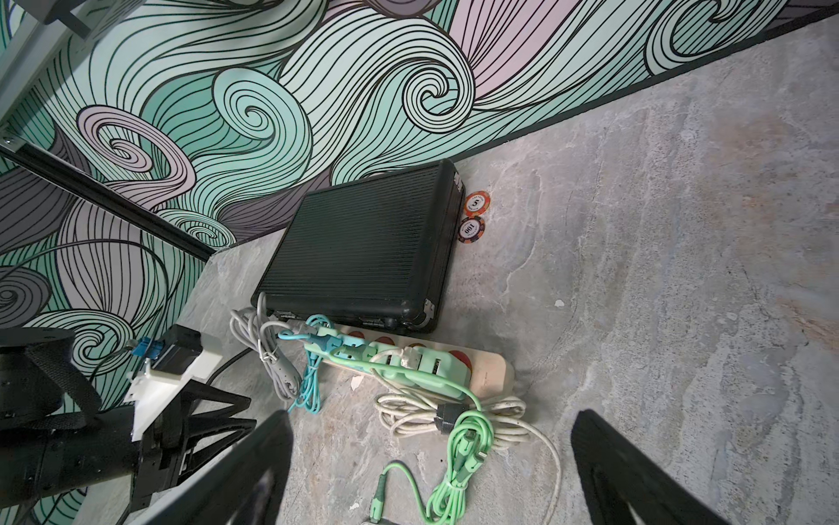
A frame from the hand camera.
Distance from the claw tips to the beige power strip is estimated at 181 mm.
